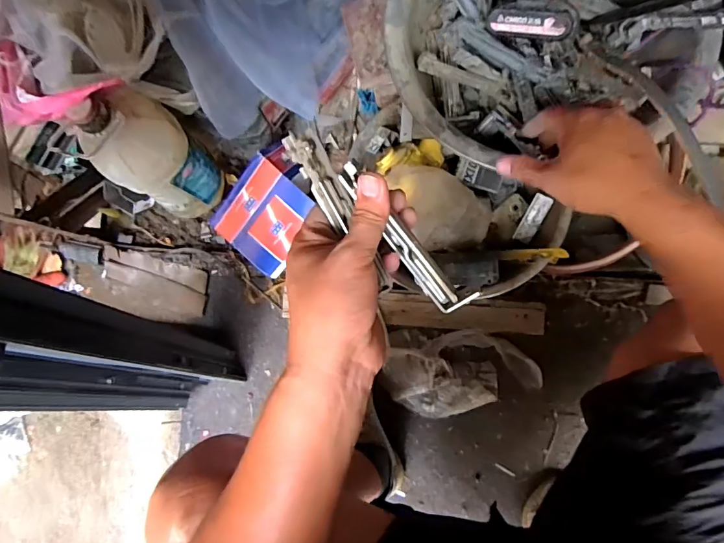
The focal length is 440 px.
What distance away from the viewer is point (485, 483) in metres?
0.81

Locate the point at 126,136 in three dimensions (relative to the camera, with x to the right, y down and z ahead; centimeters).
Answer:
(-34.3, -19.7, 63.7)

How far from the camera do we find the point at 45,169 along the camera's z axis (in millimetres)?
855

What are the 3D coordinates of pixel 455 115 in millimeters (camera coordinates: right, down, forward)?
(128, -212, 595)

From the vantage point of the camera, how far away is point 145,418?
88.7cm

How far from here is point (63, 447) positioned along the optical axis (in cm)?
91.0

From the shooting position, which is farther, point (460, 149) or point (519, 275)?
point (519, 275)

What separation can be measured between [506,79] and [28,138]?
2.723 ft

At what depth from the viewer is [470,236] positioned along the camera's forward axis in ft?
2.44

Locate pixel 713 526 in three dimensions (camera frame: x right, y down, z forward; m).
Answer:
(0.338, 0.245, 0.420)

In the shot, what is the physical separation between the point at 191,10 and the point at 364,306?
0.56 m

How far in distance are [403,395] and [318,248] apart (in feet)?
1.86

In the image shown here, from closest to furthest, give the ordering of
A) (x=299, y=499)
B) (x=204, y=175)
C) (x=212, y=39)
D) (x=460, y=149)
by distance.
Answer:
(x=299, y=499) → (x=460, y=149) → (x=212, y=39) → (x=204, y=175)

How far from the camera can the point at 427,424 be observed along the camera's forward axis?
2.689 ft

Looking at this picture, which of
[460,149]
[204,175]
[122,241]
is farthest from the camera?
[122,241]

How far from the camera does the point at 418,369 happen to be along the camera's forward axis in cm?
82.0

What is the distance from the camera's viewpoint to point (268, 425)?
11.23 inches

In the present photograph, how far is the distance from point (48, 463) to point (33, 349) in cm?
71.3

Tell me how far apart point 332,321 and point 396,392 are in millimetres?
586

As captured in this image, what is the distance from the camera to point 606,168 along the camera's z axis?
1.225 ft

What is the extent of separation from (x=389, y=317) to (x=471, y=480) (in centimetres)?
33.7

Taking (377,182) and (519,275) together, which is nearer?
(377,182)

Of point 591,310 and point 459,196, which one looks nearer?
point 459,196
